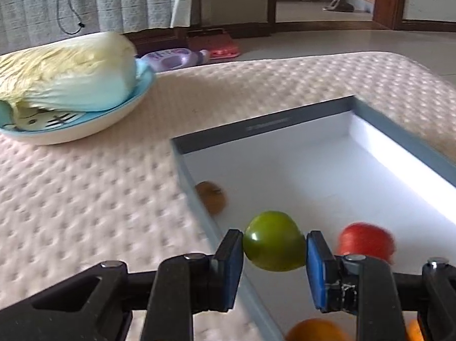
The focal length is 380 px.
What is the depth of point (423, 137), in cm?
37.0
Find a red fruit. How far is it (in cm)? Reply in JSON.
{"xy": [367, 239], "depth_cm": 20.7}
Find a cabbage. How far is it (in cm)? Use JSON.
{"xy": [81, 73], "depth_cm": 33.8}
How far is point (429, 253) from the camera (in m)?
0.236
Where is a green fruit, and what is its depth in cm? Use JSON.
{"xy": [274, 246], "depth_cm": 14.4}
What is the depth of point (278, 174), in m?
0.303
